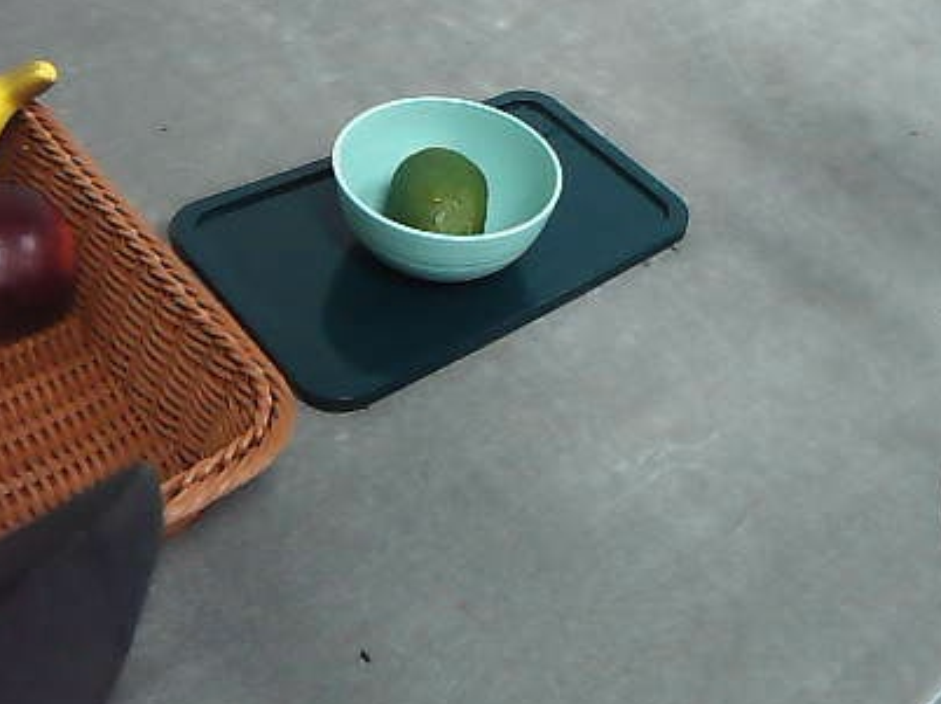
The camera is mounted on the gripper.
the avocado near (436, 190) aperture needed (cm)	5
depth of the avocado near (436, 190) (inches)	22
